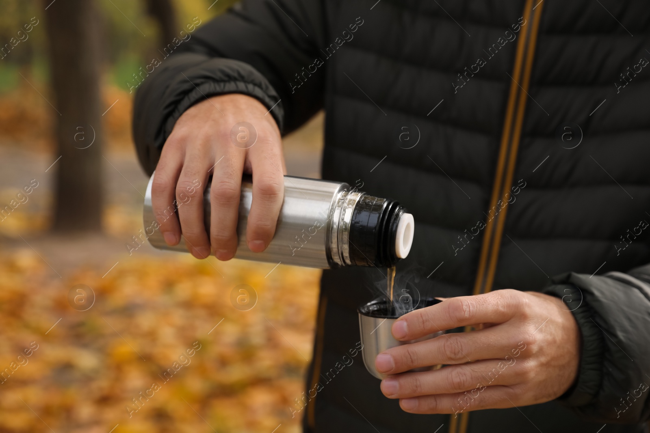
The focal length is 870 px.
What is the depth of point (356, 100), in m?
0.859
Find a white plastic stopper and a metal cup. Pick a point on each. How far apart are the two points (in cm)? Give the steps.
White plastic stopper: at (404, 235), depth ≈ 67.4 cm
Metal cup: at (382, 334), depth ≈ 66.3 cm
Difference across the image ≈ 7.7 cm
Depth difference = 67.4 − 66.3 = 1.1 cm
Distance = √(difference across the image² + depth difference²) = √(7.7² + 1.1²) = 7.8 cm
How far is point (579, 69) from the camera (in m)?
0.773
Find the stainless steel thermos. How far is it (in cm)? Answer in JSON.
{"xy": [317, 226], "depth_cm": 67.2}
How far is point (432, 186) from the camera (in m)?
0.823
